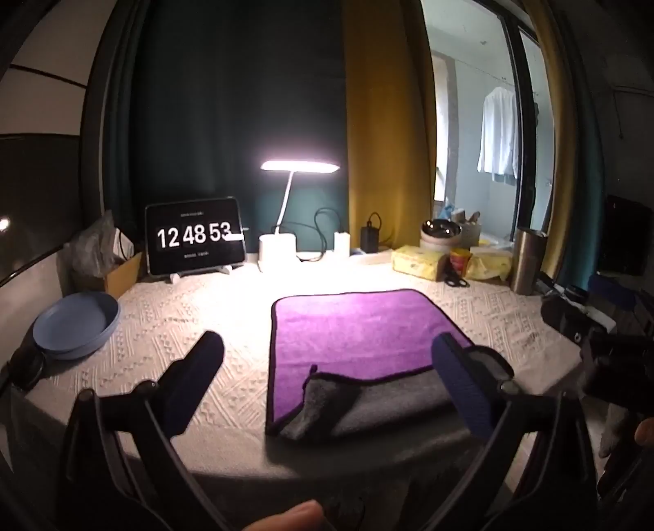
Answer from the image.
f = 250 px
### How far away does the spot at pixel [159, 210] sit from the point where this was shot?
Somewhere near 19.8 in.

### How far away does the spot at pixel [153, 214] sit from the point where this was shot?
Somewhere near 19.4 in.

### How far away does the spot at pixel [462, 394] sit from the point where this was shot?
Somewhere near 2.9 in.

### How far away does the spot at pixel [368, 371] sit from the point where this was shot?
Somewhere near 11.2 in.

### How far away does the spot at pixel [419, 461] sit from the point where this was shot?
Somewhere near 6.6 in.

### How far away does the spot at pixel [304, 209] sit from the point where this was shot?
Somewhere near 25.5 in.

